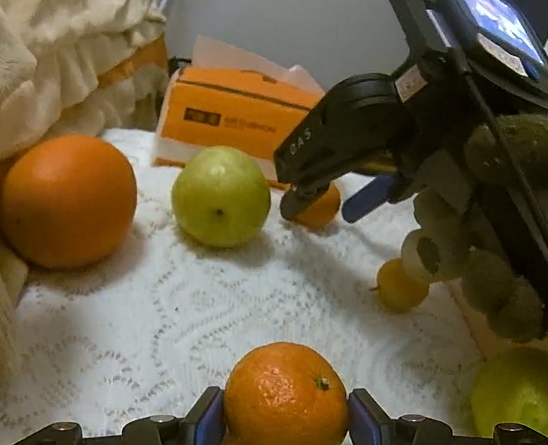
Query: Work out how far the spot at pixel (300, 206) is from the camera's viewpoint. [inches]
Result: 11.6 in.
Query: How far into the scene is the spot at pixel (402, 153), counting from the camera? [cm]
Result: It's 20.5 cm away.
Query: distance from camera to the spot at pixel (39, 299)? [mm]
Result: It's about 189 mm away.
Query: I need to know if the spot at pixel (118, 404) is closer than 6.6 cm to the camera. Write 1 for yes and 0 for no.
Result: 0
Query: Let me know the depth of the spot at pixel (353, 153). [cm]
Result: The spot at pixel (353, 153) sits about 21.9 cm away.
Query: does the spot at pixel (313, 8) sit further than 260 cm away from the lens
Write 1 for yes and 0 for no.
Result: 0
